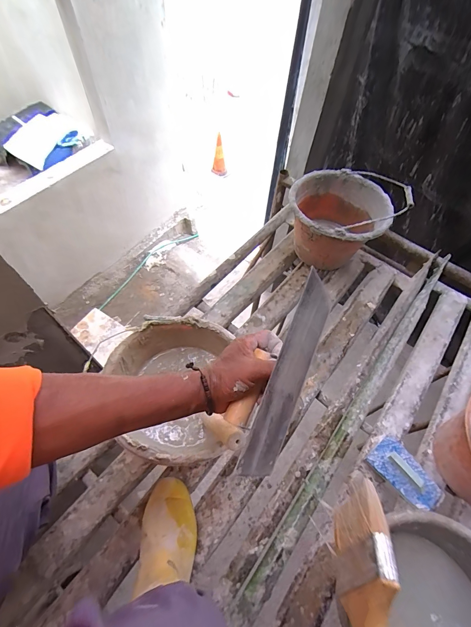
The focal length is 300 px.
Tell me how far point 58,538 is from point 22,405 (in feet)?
1.643

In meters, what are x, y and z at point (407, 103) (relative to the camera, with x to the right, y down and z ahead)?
(1.006, -1.228, 1.780)

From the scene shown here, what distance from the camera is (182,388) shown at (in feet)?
1.144

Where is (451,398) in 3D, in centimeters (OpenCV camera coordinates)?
(55.3, 21.9, 78.0)

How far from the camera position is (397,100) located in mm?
1838

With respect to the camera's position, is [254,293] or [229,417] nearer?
[229,417]

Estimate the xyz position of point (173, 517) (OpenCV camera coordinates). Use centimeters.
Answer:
(-11.7, 38.2, 57.0)

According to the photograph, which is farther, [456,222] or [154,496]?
[456,222]

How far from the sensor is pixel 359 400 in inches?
30.36

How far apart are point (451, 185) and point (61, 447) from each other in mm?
2427

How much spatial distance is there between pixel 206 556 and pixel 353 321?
669 mm

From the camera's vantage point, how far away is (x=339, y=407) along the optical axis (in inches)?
29.92

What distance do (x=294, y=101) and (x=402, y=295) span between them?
186.3 cm

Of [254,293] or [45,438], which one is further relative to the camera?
[254,293]

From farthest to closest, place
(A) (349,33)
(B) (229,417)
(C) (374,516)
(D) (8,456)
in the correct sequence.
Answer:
(A) (349,33), (B) (229,417), (C) (374,516), (D) (8,456)

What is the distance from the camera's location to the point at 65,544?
0.577 metres

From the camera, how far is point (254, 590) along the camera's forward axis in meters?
0.566

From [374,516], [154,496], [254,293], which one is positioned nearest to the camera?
[374,516]

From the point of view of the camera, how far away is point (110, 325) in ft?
7.715

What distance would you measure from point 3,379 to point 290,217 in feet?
3.301

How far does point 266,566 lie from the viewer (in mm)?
586

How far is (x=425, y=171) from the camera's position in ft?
6.438

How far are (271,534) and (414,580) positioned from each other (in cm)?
25.2
